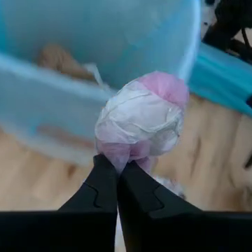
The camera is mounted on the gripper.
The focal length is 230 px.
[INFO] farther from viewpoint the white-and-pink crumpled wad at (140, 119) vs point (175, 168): point (175, 168)
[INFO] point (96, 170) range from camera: 8.6 centimeters
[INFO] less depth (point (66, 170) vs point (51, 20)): point (51, 20)
